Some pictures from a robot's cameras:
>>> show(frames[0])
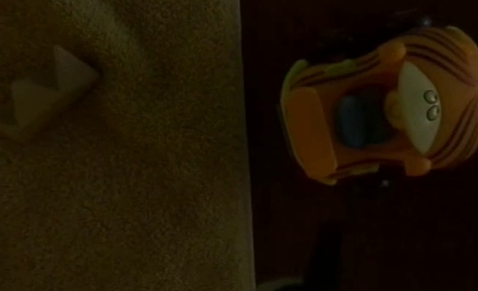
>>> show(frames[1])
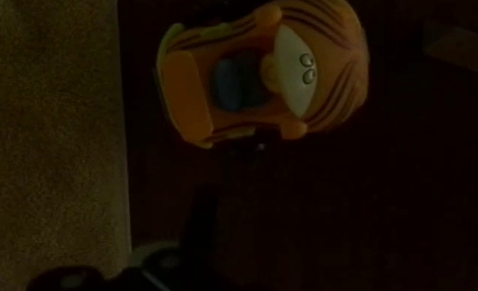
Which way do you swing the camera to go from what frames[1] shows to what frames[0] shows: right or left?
Left.

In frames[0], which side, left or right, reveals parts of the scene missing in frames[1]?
Left.

